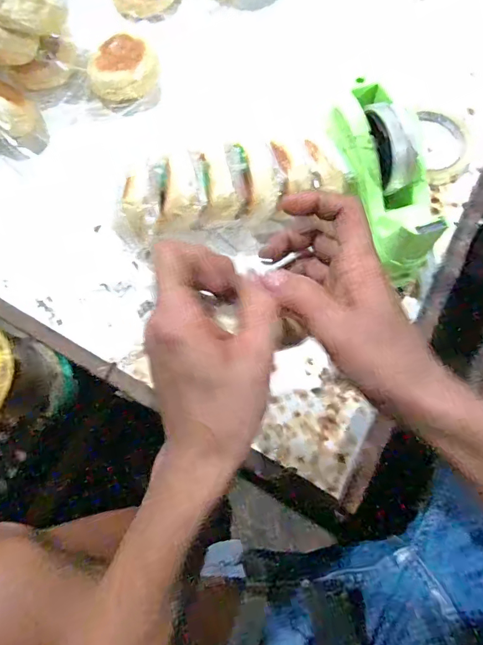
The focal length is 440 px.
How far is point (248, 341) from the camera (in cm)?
23.7

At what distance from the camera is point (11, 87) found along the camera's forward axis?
47.7 centimetres

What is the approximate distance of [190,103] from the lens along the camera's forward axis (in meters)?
0.513

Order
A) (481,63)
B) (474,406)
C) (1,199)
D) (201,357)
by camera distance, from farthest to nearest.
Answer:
(481,63) → (1,199) → (474,406) → (201,357)

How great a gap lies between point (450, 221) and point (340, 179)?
16.1 cm

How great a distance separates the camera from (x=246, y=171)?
42.6cm

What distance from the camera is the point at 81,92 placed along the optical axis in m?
0.499

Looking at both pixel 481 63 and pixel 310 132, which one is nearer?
pixel 310 132

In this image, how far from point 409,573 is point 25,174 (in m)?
0.572

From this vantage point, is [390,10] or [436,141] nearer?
[436,141]

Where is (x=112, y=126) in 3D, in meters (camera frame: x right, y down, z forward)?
(-0.158, -0.240, 0.503)

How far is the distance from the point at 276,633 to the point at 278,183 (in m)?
0.381

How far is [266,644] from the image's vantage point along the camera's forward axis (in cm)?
36.8

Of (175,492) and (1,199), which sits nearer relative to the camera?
(175,492)

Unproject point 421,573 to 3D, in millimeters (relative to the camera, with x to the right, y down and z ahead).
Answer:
(153, 212, 416)

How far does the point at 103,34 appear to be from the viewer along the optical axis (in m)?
0.529

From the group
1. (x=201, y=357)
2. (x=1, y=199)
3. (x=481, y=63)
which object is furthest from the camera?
(x=481, y=63)

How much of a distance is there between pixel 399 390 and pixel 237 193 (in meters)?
0.258

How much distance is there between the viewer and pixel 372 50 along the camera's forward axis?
55.4 cm

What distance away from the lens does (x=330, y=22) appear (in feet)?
1.832

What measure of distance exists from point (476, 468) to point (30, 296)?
16.81 inches

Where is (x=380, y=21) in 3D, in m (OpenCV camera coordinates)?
(0.186, -0.403, 0.563)

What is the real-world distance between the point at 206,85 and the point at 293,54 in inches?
4.99
